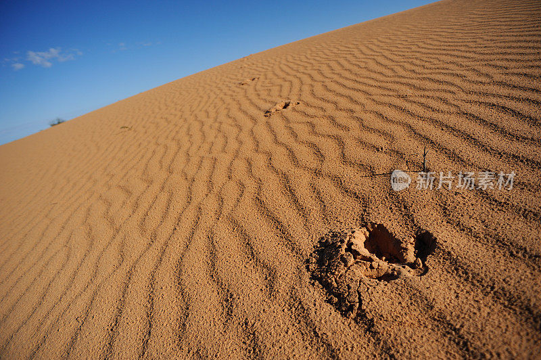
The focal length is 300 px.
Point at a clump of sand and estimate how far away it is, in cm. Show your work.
Position in the image: (365, 261)
Opposite edges: (312, 275), (435, 242)
Size in the image = √((435 − 312)² + (275 − 242)²) = 127 px
Actual size ≈ 33.0 cm
Depth = focal length × actual size ÷ size in the image = 300 × 33.0 ÷ 127 = 78.0 cm
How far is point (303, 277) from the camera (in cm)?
78.6
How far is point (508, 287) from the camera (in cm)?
63.0
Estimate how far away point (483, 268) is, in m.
0.68
